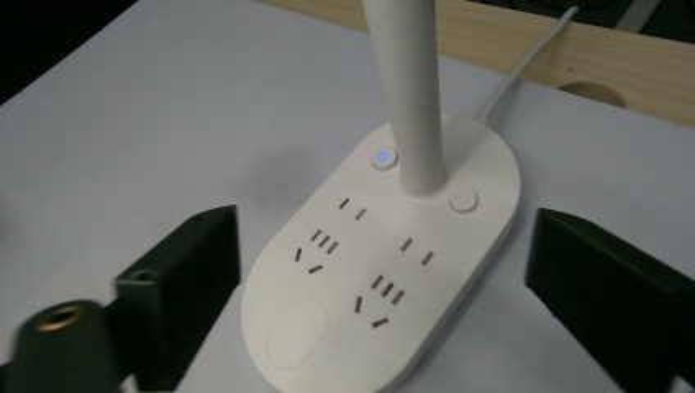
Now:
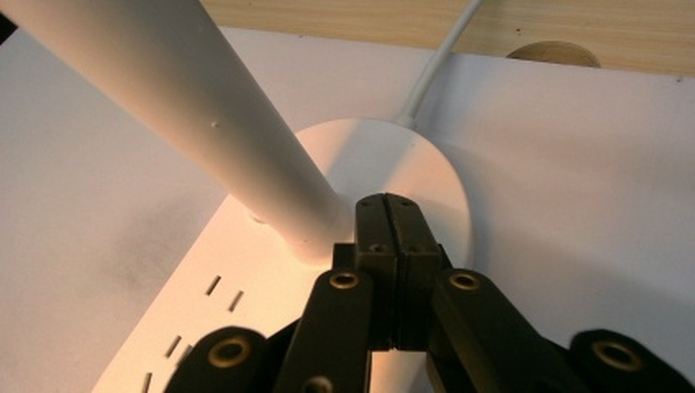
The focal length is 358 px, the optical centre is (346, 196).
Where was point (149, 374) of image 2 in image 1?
[300, 249]
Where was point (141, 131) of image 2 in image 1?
[264, 95]
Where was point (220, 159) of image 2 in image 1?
[412, 120]
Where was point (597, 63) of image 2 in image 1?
[625, 104]
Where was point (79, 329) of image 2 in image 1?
hidden
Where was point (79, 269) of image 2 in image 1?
[216, 187]
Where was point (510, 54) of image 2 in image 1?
[561, 87]
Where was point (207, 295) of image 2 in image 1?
[340, 208]
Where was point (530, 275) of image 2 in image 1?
hidden
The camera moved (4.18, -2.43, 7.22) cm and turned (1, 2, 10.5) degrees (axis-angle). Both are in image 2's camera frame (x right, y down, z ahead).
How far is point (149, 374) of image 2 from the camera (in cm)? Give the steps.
Match in image 1: (300, 249)
Lens distortion: small
Corrected for the turn = (300, 249) rotated by (-1, -2, -10.5) degrees = (298, 264)
Shift in x = 298 - 149 = 149 px
Pixels from centre = 298 - 346 = -48 px
Depth = (focal length * move right - pixels from centre * move ahead) / shift = (358 * 4.18 - (-48) * 7.22) / 149 = (1496.44 - (-346.56)) / 149 = 1843 / 149 = 12.4 cm
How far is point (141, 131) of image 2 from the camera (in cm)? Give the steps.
Match in image 1: (264, 95)
Lens distortion: small
Corrected for the turn = (264, 95) rotated by (-1, -2, -10.5) degrees = (235, 119)
Shift in x = 235 - 141 = 94 px
Pixels from centre = 235 - 346 = -111 px
Depth = (focal length * move right - pixels from centre * move ahead) / shift = (358 * 4.18 - (-111) * 7.22) / 94 = (1496.44 - (-801.42)) / 94 = 2297.86 / 94 = 24.4 cm
